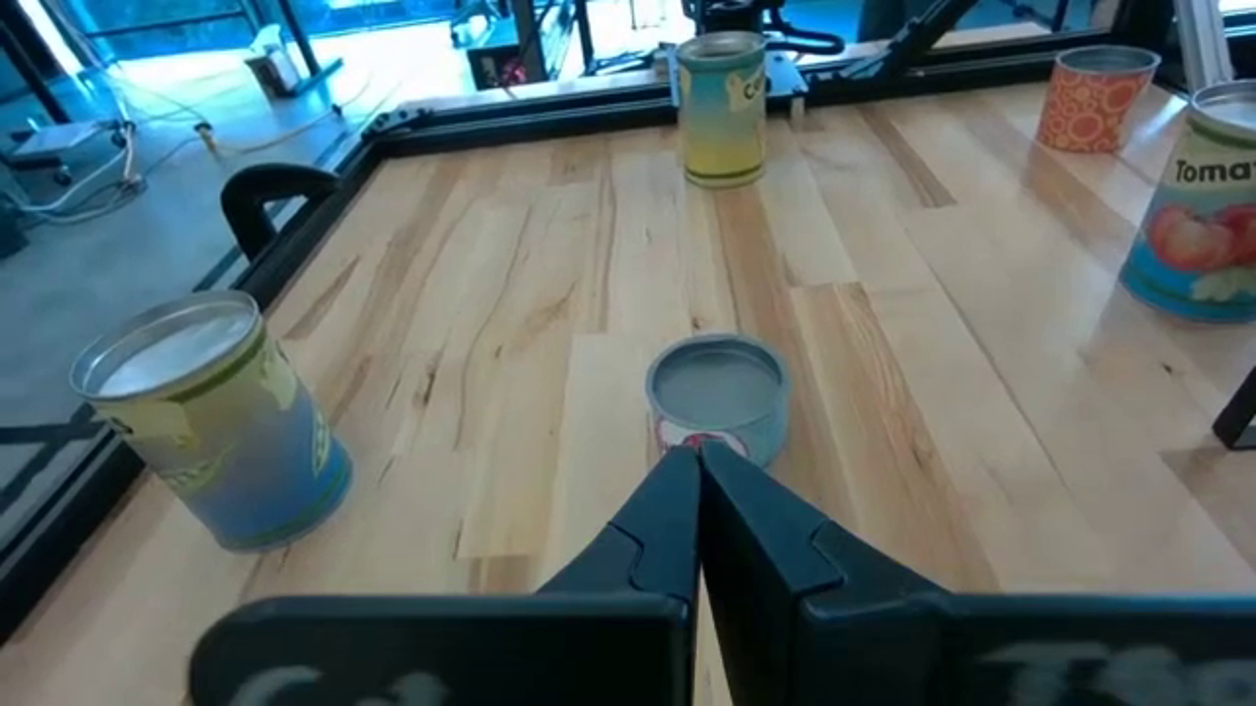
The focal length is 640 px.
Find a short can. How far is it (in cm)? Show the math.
Location: (717, 379)
Opposite edges: (646, 381), (787, 407)
Size in pixels = sqrt((787 - 646)**2 + (407 - 381)**2) = 143 px
True size ~ 6.4 cm
Depth = focal length * true size / size in pixels = 640 * 6.4 / 143 = 28.6 cm
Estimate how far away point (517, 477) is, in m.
0.303
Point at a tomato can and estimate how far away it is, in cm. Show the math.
Location: (1188, 271)
Opposite edges: (1188, 108), (1188, 316)
Size in pixels = 316 - 108 = 208 px
True size ~ 10.2 cm
Depth = focal length * true size / size in pixels = 640 * 10.2 / 208 = 31.4 cm
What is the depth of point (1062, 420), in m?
0.288
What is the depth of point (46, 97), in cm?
331.2
